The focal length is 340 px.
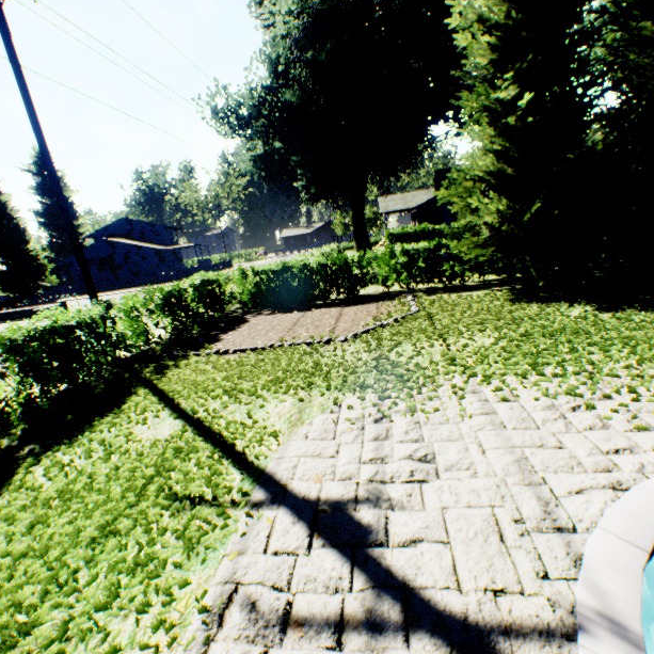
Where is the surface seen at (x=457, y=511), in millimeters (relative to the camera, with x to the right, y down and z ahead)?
(1184, 1678, 3078)

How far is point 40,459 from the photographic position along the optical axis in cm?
507

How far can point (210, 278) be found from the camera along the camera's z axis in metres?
13.4

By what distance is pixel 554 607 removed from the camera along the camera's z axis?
2.22 m

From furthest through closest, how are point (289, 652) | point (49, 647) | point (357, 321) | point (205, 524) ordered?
1. point (357, 321)
2. point (205, 524)
3. point (49, 647)
4. point (289, 652)

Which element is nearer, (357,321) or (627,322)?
(627,322)

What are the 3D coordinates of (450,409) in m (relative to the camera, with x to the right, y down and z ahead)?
(1.73, 1.15, 4.75)

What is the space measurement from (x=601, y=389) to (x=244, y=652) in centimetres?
508

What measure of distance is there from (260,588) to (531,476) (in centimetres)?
269

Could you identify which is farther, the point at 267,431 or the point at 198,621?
the point at 267,431

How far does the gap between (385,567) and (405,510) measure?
600 millimetres

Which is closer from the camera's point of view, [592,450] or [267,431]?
[592,450]

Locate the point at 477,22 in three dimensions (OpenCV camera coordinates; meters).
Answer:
(3.90, -7.88, 8.88)

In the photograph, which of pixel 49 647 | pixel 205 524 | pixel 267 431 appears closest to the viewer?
pixel 49 647

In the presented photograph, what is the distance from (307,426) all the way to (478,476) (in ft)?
7.63

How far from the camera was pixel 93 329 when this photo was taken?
784 cm

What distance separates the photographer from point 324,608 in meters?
2.45

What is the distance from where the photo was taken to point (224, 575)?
282cm

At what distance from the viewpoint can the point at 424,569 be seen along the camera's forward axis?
8.57ft

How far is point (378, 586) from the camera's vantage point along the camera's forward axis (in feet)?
8.33

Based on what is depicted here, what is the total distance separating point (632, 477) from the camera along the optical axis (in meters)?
3.14

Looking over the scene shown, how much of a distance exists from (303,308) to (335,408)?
8.45 m

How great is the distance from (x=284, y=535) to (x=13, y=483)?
12.9 feet
